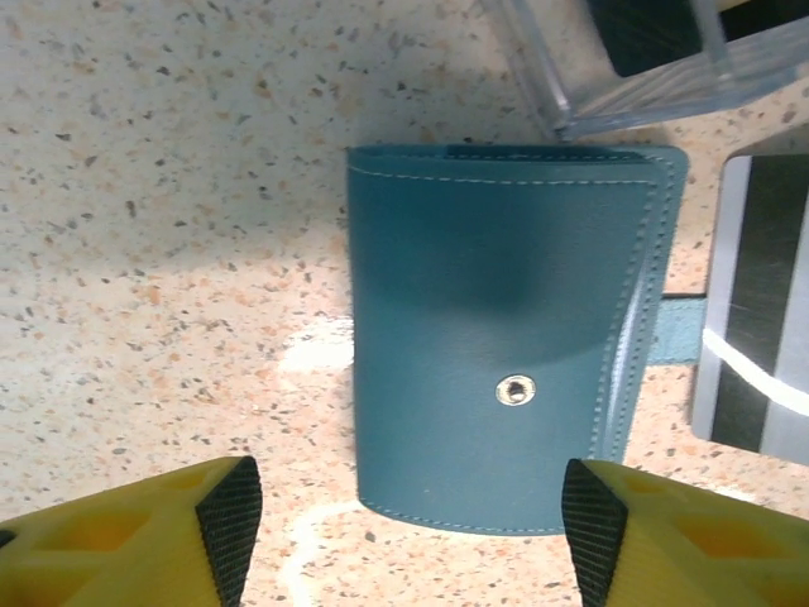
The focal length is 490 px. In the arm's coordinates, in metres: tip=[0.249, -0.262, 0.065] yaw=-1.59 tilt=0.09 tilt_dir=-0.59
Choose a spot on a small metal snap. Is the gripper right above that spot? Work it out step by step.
Small metal snap: at (515, 391)
Where the gripper would land: (405, 387)
Error right in the picture ≈ 0.026 m
Error up in the picture ≈ 0.000 m
Picture right, in the arm's axes = (cos(yaw), sin(yaw)) = (cos(-1.59), sin(-1.59)) = (-0.019, -1.000)
Picture up, in the arm's axes = (-sin(yaw), cos(yaw)) = (1.000, -0.019)
Move = error right * picture right + error up * picture up = 0.026 * (-0.019, -1.000) + 0.000 * (1.000, -0.019) = (0.000, -0.026) m
New position = tip + move = (0.249, -0.262) + (0.000, -0.026) = (0.249, -0.288) m
Length of the move = sqrt(0.000^2 + (-0.026)^2) = 0.026 m
Lined up (within 0.02 m)? 0.026 >= 0.02, so no
